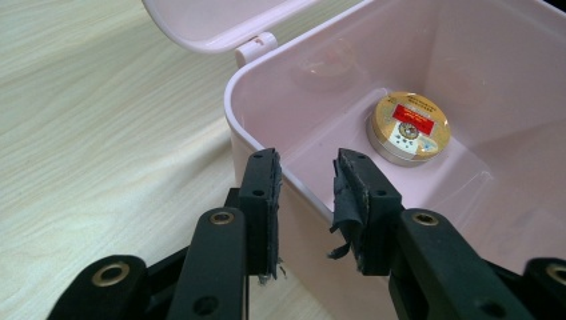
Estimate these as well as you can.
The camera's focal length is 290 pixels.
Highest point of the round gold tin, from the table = 2.8cm.
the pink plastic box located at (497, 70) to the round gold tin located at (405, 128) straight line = 8.0cm.
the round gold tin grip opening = 6.6cm.
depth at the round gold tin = 25.4cm.
